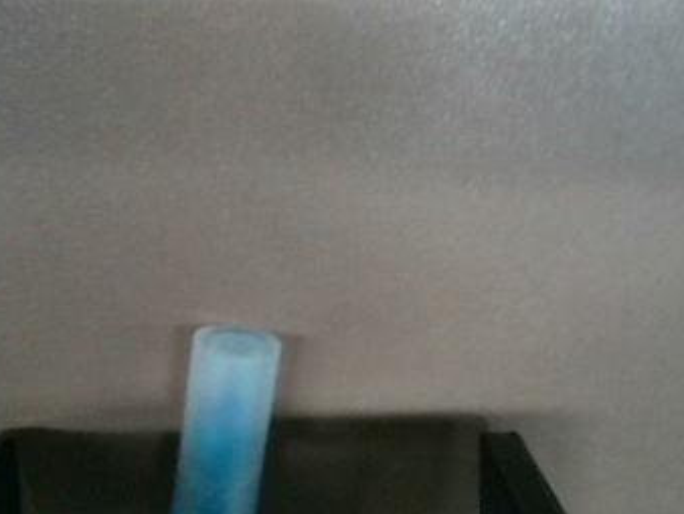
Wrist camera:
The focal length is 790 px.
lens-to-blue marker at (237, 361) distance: 13.6cm
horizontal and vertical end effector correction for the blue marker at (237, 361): 0.1cm left / 2.8cm up
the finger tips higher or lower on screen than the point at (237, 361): lower
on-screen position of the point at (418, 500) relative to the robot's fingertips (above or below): below
